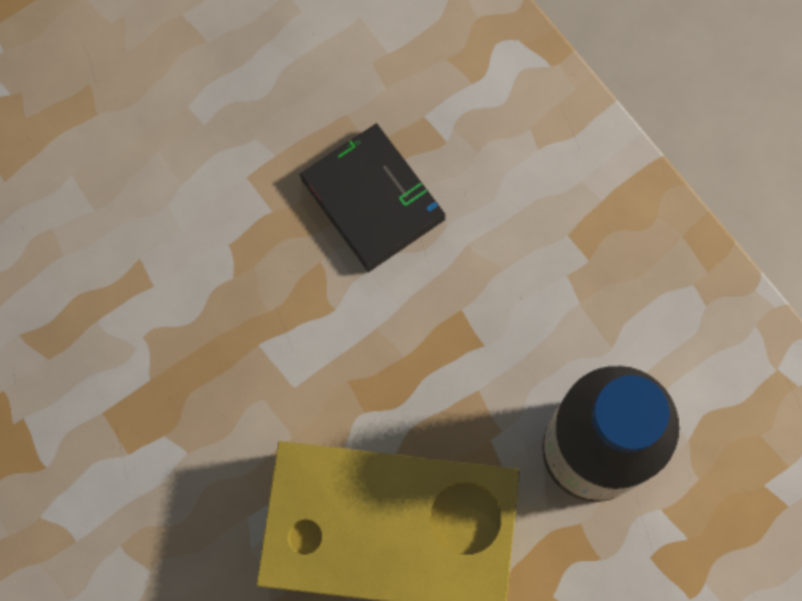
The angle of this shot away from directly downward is 14 degrees.
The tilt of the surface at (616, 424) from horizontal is 0 degrees.
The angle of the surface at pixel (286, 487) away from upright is 90 degrees.
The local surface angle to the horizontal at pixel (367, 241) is 0 degrees.
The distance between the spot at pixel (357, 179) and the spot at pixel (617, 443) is 22.5 cm.
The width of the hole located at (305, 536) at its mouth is 1.6 cm.
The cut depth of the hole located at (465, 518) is 1.0 cm.
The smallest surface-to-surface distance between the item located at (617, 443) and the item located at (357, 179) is 11.7 cm.
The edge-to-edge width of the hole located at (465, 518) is 3.4 cm.
